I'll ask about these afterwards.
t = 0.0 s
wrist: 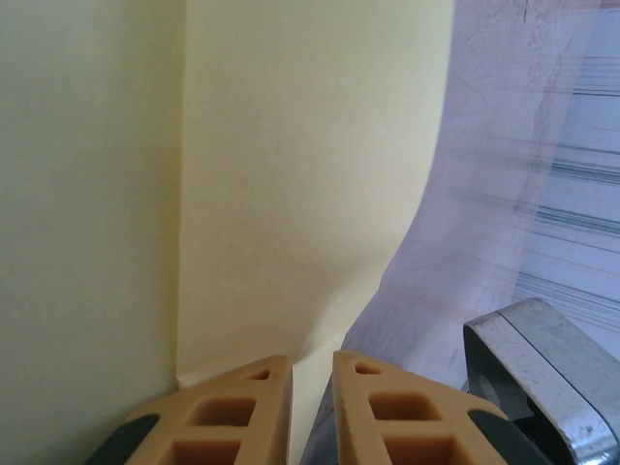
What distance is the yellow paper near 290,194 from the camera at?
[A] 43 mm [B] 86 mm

[B] 86 mm

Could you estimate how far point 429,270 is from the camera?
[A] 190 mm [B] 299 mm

[A] 190 mm

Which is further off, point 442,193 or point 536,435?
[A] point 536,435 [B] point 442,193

[B] point 442,193

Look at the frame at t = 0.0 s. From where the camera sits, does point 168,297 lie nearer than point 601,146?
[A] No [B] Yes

[B] Yes

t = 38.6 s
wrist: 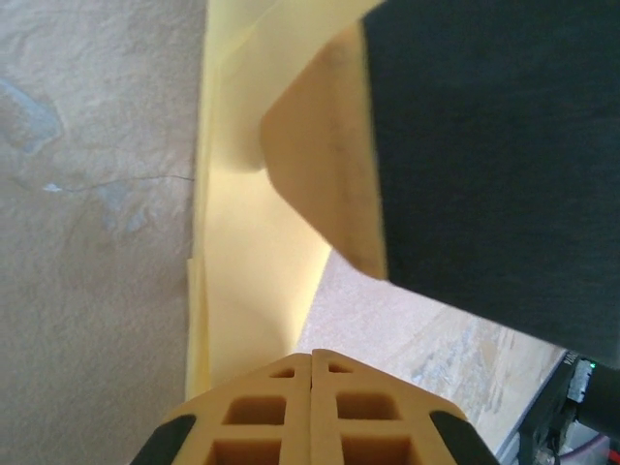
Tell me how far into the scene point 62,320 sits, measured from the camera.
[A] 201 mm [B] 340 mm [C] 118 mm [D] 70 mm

[D] 70 mm

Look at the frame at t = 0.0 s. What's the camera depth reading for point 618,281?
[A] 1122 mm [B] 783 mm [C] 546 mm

[C] 546 mm

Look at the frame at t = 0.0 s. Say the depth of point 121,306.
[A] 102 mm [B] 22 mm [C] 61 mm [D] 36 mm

[C] 61 mm

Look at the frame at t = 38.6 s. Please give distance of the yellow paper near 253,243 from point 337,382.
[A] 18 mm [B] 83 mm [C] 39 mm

[C] 39 mm

